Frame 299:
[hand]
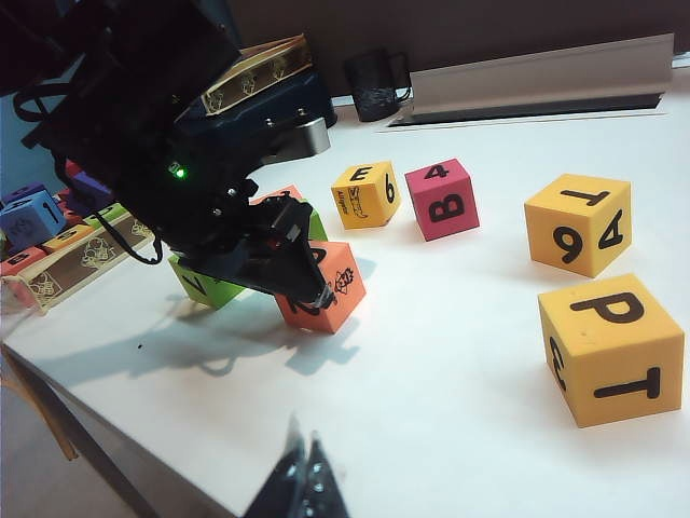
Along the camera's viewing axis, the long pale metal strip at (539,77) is 68.2 cm out.
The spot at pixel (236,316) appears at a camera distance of 43.8 cm.
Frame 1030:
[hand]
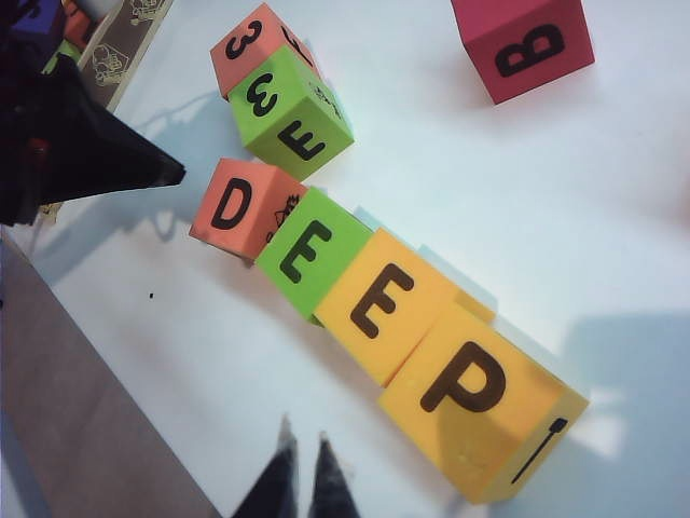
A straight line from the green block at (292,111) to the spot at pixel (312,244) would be 8.8 cm long.
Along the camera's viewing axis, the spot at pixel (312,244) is 23.7 cm out.
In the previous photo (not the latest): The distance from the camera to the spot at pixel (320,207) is 59.0 cm.
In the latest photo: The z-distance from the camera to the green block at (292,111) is 27.9 cm.
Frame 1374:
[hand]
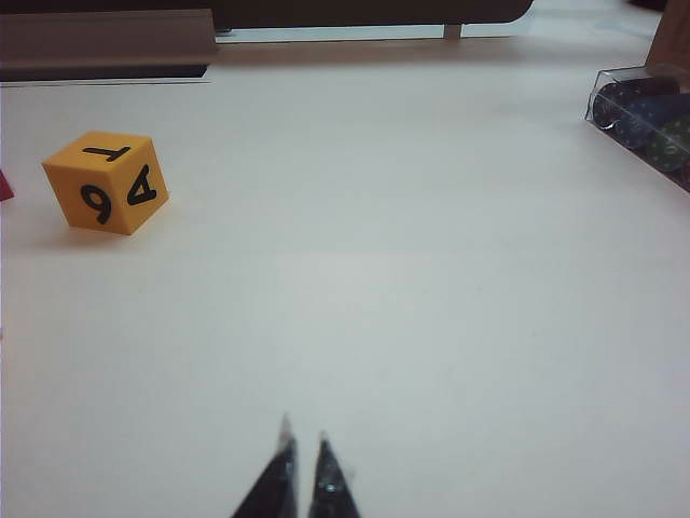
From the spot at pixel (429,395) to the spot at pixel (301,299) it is 9.5 cm.
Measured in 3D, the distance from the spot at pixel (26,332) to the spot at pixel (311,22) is 54.7 cm.
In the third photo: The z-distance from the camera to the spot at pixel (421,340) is 26.2 cm.
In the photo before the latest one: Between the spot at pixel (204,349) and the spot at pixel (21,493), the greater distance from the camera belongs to the spot at pixel (21,493).
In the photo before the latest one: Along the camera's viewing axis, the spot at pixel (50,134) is 23.2 cm out.
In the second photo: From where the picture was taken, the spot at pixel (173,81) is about 46.2 cm away.
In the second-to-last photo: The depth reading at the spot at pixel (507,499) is 20.1 cm.
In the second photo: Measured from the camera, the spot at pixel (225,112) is 39.9 cm away.
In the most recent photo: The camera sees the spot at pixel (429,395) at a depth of 23.5 cm.
